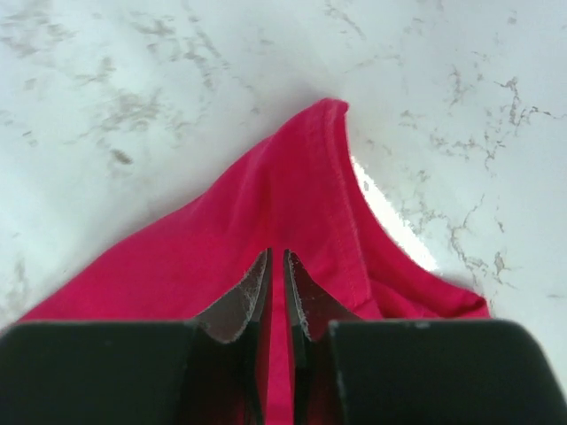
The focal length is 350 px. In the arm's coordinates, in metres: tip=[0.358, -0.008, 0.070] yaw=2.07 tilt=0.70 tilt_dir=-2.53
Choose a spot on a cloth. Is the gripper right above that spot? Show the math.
Cloth: at (266, 199)
Where the gripper would land: (284, 238)
Error right in the image ≈ -0.010 m
Error up in the image ≈ 0.022 m
Image right, in the arm's axes = (cos(yaw), sin(yaw)) = (cos(2.07), sin(2.07)) = (-0.479, 0.878)
Image up, in the arm's axes = (-sin(yaw), cos(yaw)) = (-0.878, -0.479)
Move = error right × image right + error up × image up = -0.010 × (-0.479, 0.878) + 0.022 × (-0.878, -0.479) = (-0.015, -0.019) m
New position = tip + move = (0.358, -0.008) + (-0.015, -0.019) = (0.343, -0.027) m
Length of the move = √((-0.015)² + (-0.019)²) = 0.024 m
Lined up (within 0.02 m)? 0.024 ≥ 0.02, so no
